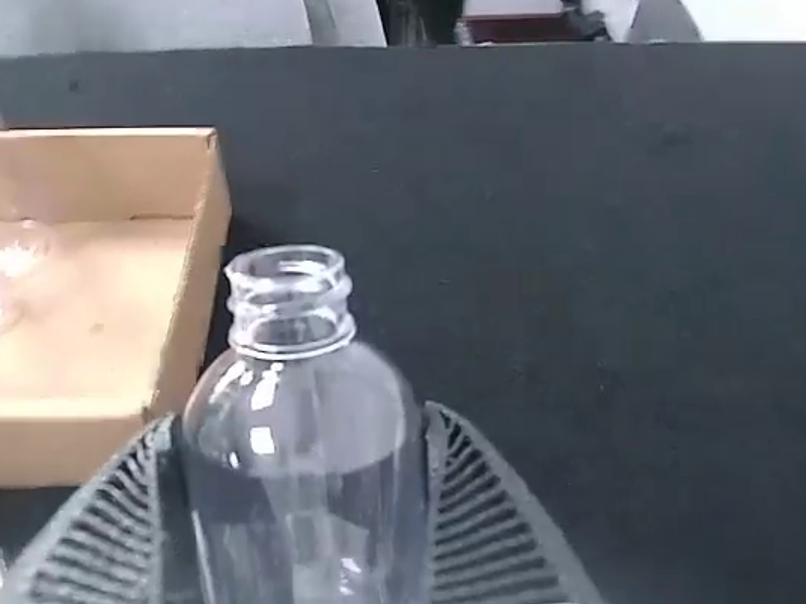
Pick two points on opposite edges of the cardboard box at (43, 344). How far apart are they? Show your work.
Physical size ≈ 15.2 cm
Edge pixels: (43, 131), (43, 485)
Size in pixels = 485 - 131 = 354 px
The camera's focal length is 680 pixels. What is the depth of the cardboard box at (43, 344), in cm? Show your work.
Depth = focal length * physical size / size in pixels = 680 * 15.2 / 354 = 29.2 cm
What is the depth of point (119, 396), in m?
0.275
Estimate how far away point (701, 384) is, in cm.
25.7
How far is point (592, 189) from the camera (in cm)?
32.0
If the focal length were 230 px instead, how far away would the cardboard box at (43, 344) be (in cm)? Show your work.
Depth = focal length * physical size / size in pixels = 230 * 15.2 / 354 = 9.9 cm
